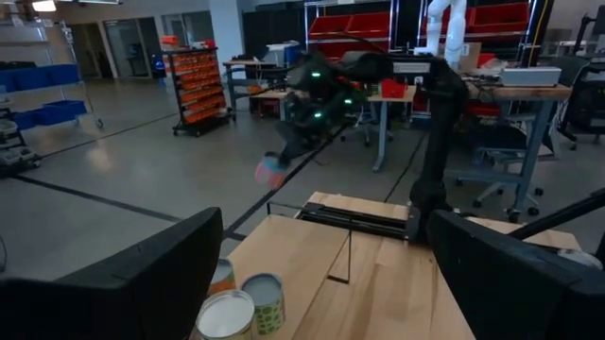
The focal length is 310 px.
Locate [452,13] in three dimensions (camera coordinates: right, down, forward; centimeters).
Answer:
(90.9, -98.2, 186.3)

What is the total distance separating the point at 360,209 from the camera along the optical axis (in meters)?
1.00

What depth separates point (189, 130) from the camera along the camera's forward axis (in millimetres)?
4697

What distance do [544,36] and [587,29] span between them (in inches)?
19.02

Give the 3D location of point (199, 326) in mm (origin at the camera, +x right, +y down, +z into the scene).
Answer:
(-118, 173, 343)

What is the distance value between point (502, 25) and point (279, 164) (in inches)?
168.63

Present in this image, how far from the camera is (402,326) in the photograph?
0.60m

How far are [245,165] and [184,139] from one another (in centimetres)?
154.6

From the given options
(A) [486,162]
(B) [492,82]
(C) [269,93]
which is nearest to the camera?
(B) [492,82]

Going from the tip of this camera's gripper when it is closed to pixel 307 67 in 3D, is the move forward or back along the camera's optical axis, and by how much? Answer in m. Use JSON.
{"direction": "forward", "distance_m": 0.407}

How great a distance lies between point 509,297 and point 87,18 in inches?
284.69

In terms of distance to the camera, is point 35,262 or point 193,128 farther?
point 193,128

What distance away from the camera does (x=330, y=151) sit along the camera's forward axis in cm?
390.8

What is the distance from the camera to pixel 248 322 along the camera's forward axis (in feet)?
1.12

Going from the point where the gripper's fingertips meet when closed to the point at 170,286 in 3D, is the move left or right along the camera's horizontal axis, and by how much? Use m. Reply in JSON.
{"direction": "left", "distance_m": 0.041}

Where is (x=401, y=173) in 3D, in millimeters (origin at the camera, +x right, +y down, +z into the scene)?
(1022, 0, 3230)

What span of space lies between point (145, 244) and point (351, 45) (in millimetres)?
4719

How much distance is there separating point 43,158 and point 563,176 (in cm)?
617.5

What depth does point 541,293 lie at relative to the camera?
0.06 meters

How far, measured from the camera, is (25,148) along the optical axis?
3.80 meters

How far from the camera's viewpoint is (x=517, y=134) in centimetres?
253.0

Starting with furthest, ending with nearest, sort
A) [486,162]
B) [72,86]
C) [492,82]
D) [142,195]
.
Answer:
[72,86] → [142,195] → [486,162] → [492,82]

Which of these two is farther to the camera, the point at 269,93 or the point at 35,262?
the point at 269,93

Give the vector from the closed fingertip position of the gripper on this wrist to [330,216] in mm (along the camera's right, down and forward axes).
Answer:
(71, 116, 845)

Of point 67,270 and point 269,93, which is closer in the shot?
point 67,270

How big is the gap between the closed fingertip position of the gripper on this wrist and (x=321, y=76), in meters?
0.45

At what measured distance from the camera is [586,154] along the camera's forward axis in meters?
3.42
